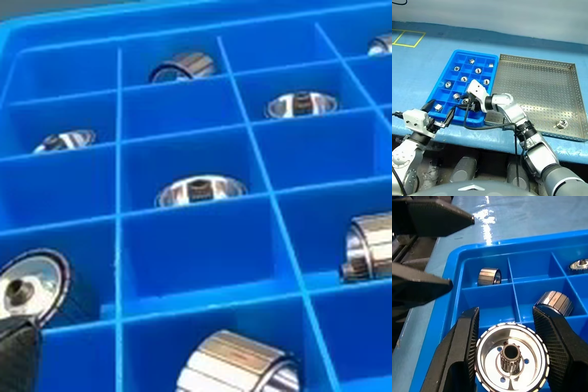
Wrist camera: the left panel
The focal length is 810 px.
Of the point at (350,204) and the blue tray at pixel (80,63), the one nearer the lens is the point at (350,204).
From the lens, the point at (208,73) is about 37.8 cm away.
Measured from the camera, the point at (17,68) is 36.7 cm away.
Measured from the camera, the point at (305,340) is 21.5 cm away.
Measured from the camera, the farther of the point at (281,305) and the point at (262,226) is the point at (262,226).
